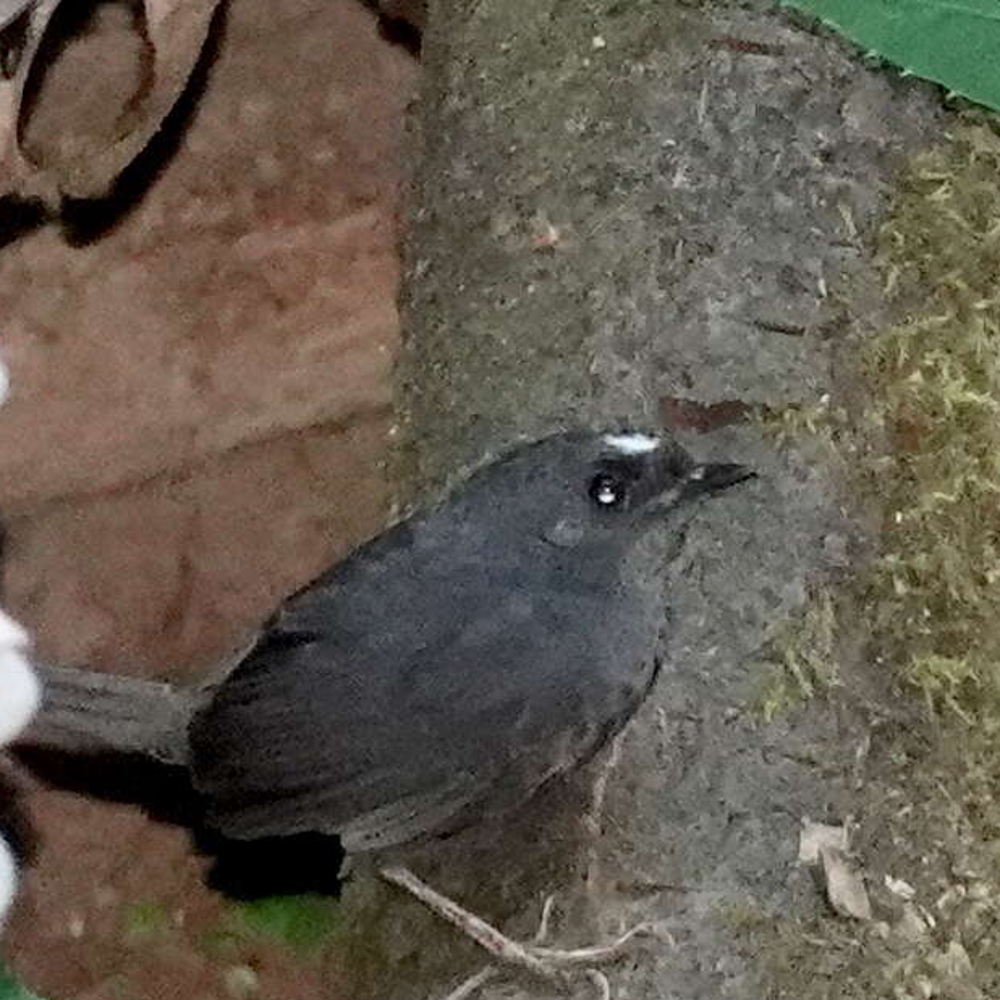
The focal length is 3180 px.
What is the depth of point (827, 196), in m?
0.503
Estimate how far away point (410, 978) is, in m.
0.488
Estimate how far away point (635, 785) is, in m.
0.478
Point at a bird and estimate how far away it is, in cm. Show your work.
Position in the image: (426, 657)
Edge pixels: (25, 741), (750, 476)
Span in the image = sqrt((750 - 25)^2 + (741 - 476)^2) = 772 px
Physical span ≈ 12.3 cm
Distance from the camera = focal length * physical span / span in the image = 3180 * 12.3 / 772 = 50.7 cm
